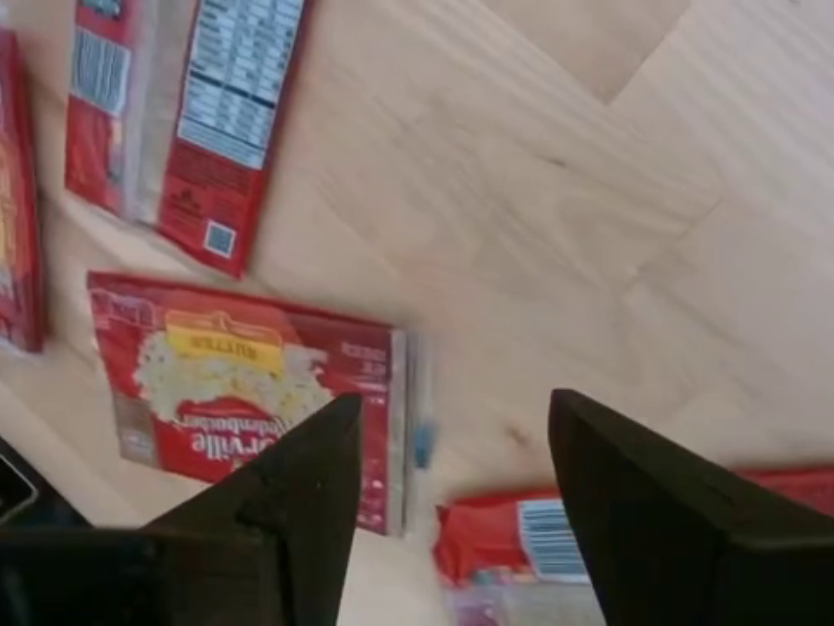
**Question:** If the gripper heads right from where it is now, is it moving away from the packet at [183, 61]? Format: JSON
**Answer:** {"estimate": true}

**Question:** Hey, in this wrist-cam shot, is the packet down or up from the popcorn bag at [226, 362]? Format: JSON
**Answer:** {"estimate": "up"}

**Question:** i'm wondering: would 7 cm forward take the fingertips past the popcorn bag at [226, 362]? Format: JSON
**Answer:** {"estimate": false}

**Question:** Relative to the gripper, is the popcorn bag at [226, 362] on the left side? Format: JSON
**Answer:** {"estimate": true}

